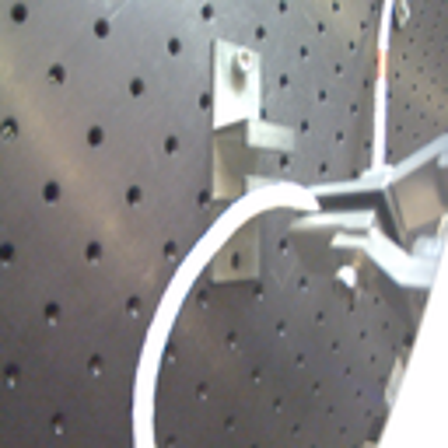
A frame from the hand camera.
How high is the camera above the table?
It's 14.0 centimetres up.
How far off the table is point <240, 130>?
Its height is 2.1 centimetres.
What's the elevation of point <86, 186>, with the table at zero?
Its height is 0.0 centimetres.
